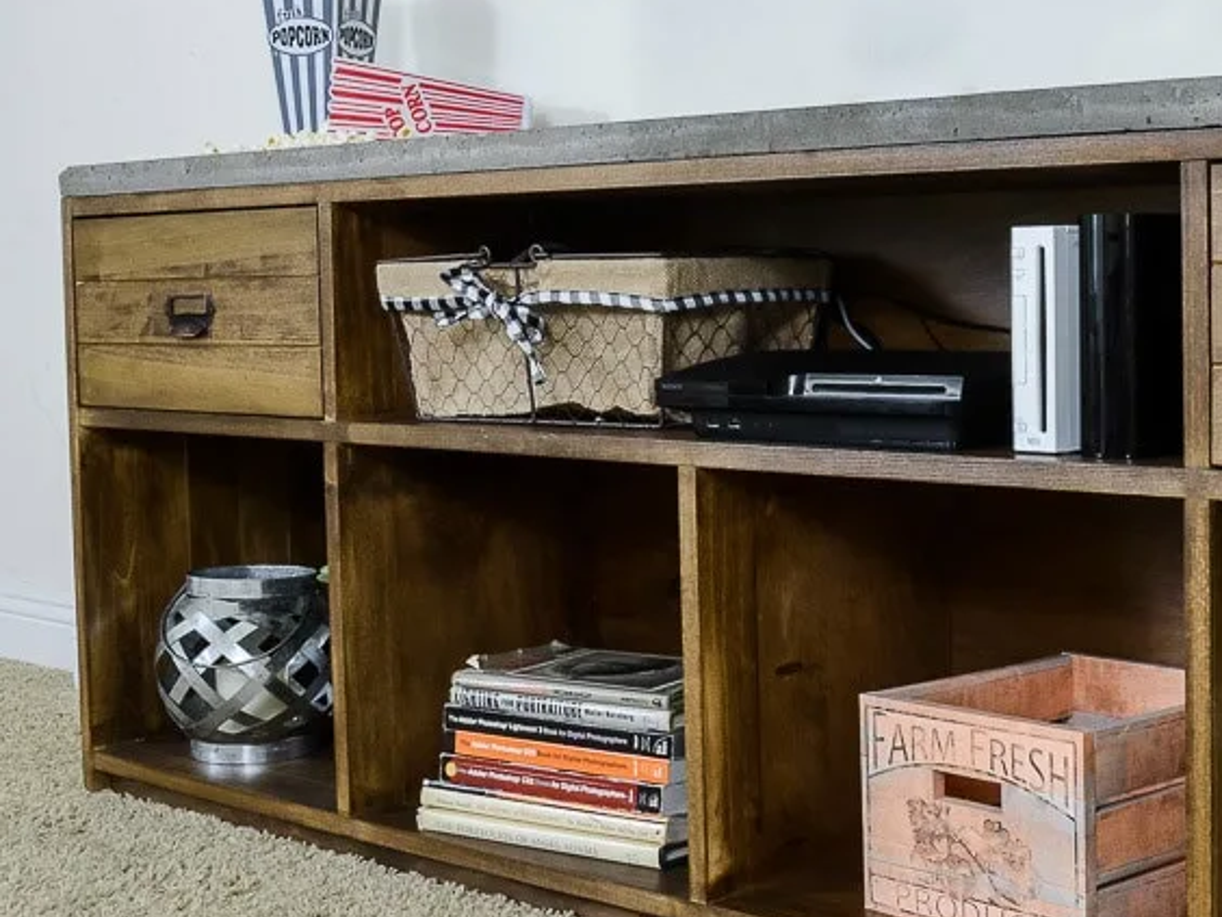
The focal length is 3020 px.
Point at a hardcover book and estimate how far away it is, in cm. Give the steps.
Location: (549, 837)
Edge pixels: (419, 818), (681, 859)
Size in the image = sqrt((681 - 419)**2 + (859 - 818)**2) = 265 px
Actual size ~ 21.4 cm
Depth = focal length * actual size / size in the image = 3020 * 21.4 / 265 = 243.9 cm
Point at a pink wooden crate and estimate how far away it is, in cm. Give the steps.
Location: (1030, 807)
Edge pixels: (865, 790), (1181, 820)
Size in the image = sqrt((1181 - 865)**2 + (820 - 790)**2) = 317 px
Actual size ~ 22.9 cm
Depth = focal length * actual size / size in the image = 3020 * 22.9 / 317 = 218.2 cm
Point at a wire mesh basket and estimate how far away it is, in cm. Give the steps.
Location: (586, 328)
Edge pixels: (404, 345), (828, 298)
Size in the image = sqrt((828 - 404)**2 + (345 - 298)**2) = 427 px
Actual size ~ 34.4 cm
Depth = focal length * actual size / size in the image = 3020 * 34.4 / 427 = 243.3 cm
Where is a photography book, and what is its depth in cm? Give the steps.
Location: (581, 675)
Edge pixels: (456, 673), (683, 681)
Size in the image = sqrt((683 - 456)**2 + (681 - 673)**2) = 227 px
Actual size ~ 18.8 cm
Depth = focal length * actual size / size in the image = 3020 * 18.8 / 227 = 250.1 cm
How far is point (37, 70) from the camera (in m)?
3.512
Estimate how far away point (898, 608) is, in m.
2.473
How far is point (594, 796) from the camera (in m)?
2.421
